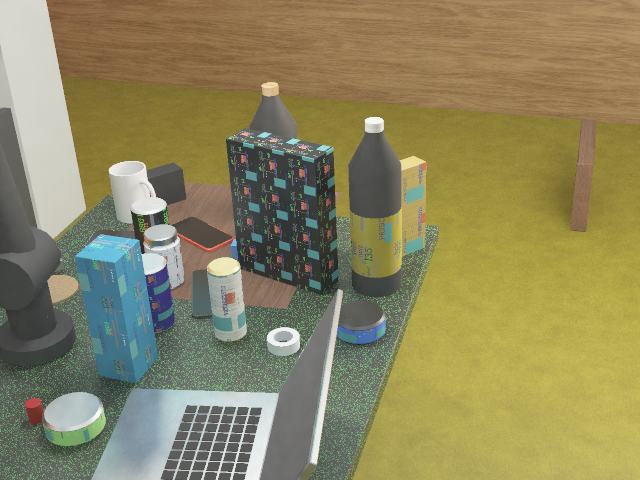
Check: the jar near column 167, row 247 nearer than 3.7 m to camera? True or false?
True.
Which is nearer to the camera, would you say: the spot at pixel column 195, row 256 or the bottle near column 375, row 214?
The bottle near column 375, row 214.
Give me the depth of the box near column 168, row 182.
1.88 m.
